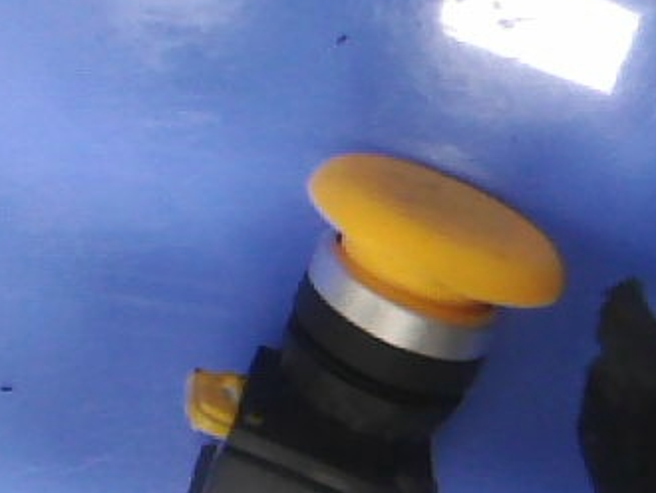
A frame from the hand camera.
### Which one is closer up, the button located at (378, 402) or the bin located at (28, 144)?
button

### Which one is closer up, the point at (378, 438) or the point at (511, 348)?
point at (378, 438)

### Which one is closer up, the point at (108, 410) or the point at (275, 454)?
point at (275, 454)

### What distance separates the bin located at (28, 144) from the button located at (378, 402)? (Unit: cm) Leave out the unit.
7.3

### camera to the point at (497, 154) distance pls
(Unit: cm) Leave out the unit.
15.7

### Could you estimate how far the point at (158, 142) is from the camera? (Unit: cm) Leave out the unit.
15.9

